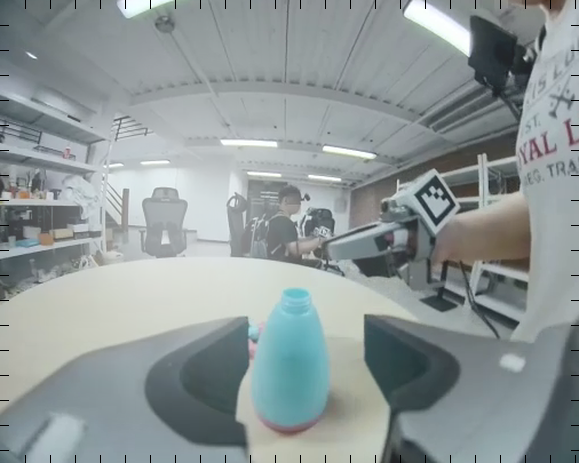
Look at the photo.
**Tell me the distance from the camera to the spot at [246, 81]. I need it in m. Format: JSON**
{"result_m": 2.05}

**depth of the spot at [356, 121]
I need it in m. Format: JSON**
{"result_m": 2.87}

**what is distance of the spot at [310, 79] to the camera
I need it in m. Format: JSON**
{"result_m": 1.95}

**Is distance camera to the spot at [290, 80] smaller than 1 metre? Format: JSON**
{"result": false}

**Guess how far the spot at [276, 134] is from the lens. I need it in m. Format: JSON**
{"result_m": 3.80}

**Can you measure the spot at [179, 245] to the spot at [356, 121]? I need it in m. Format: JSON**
{"result_m": 3.63}

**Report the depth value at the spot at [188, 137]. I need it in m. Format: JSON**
{"result_m": 3.95}

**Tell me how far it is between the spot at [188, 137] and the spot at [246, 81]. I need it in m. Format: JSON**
{"result_m": 2.81}

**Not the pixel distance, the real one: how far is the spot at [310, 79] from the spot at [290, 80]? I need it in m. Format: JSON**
{"result_m": 0.30}

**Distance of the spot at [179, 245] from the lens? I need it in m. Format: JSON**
{"result_m": 1.97}

